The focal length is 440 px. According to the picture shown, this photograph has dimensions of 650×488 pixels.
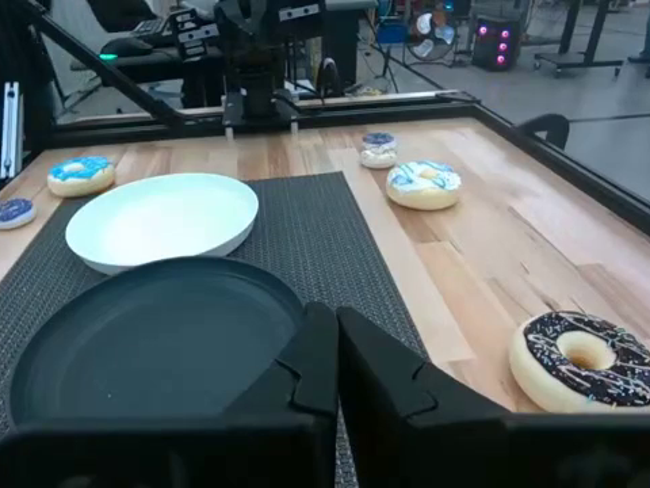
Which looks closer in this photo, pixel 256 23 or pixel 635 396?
pixel 635 396

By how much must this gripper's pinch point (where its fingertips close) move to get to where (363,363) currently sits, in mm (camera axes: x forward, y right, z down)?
(-32, 4, 2)

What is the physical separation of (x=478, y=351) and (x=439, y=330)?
0.103 feet

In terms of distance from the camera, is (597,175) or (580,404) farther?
(597,175)

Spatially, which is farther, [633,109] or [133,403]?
[633,109]

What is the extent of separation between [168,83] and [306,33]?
664mm

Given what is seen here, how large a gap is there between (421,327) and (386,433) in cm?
28.1

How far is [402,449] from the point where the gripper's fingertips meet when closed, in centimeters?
5.0

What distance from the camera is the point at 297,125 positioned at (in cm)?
72.5

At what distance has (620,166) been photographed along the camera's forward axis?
2465 mm

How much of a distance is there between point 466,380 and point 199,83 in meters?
1.004

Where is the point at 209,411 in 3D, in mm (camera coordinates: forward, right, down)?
(263, -71, 102)

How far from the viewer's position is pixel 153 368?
0.962 feet

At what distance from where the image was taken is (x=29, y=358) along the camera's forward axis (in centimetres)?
27.7

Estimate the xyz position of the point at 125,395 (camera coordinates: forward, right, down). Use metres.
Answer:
(0.273, -0.129, 0.097)

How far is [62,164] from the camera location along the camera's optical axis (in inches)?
21.85

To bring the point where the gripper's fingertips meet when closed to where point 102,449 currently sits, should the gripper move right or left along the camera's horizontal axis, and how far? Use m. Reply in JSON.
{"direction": "left", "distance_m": 0.021}

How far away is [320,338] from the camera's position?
0.086 metres

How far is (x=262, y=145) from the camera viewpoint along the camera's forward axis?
67.7cm

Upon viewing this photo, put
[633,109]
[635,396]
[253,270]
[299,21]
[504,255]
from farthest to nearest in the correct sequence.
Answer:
[633,109], [299,21], [504,255], [253,270], [635,396]

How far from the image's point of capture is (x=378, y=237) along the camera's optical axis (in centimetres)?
44.8

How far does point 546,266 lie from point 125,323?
36.0 cm

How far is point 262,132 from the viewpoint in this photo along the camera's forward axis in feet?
2.380

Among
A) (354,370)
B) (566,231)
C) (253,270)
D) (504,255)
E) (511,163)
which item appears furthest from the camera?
(511,163)

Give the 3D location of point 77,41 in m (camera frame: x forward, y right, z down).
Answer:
(0.622, -0.365, -0.299)

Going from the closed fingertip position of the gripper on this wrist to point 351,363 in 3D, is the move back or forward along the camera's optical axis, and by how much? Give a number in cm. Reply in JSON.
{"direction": "back", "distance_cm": 2.5}

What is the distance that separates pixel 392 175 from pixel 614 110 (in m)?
3.311
